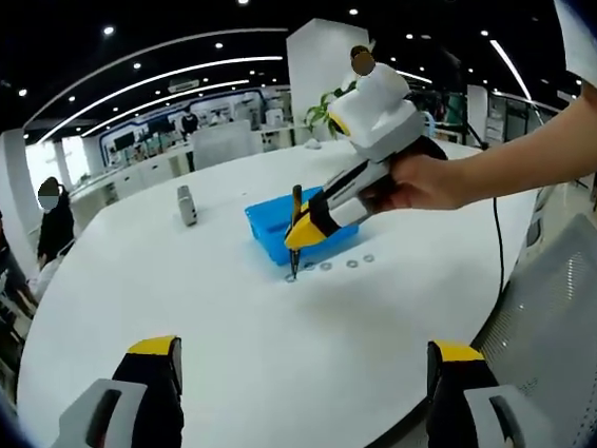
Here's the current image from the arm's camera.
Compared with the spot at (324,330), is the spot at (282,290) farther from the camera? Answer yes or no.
yes
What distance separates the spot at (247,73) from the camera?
It's 162.5 inches away.
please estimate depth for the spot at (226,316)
9.6 inches or so.
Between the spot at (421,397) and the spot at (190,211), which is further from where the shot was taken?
The spot at (190,211).
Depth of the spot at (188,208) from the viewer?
I'd say 17.7 inches.
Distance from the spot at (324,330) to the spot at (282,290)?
It comes to 3.2 inches.
